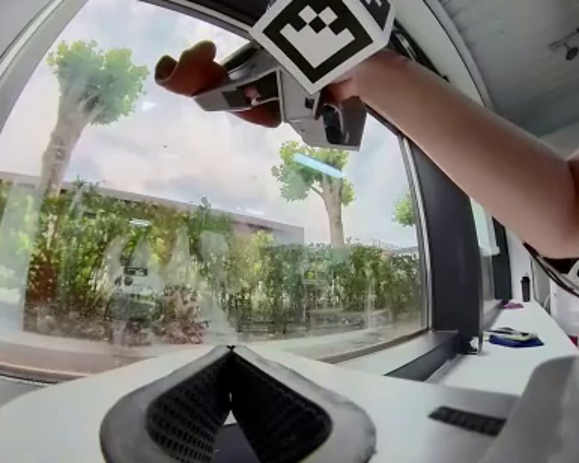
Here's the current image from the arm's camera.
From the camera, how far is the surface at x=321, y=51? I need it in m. The surface at x=321, y=51 appears at a camera distance of 0.127 m.
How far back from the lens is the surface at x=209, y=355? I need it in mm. The range from the camera to the surface at x=209, y=355 is 90 mm.
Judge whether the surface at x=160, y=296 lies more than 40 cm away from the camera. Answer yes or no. no
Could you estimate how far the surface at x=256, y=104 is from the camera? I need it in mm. The z-distance from the camera to the surface at x=256, y=104 is 205 mm.
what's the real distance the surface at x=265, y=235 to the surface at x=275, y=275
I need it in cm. The real-world distance between the surface at x=265, y=235 and the surface at x=275, y=275 is approximately 6.3 cm.
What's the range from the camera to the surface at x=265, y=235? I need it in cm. The z-distance from the camera to the surface at x=265, y=235 is 33.7 cm.
